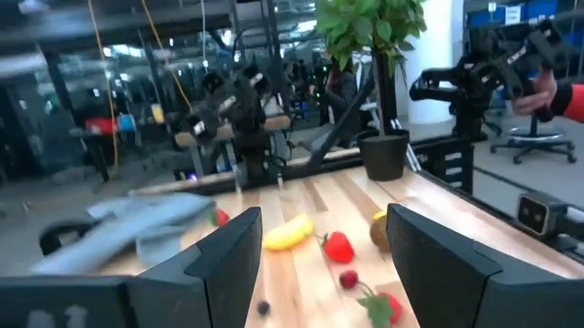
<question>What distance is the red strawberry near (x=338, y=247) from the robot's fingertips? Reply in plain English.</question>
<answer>The distance from the fingertips to the red strawberry near (x=338, y=247) is 31.7 cm.</answer>
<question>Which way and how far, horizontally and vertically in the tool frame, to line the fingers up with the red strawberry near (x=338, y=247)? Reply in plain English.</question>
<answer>The alignment correction needed for the red strawberry near (x=338, y=247) in the gripper frame is 4.8 cm right and 18.9 cm down.</answer>
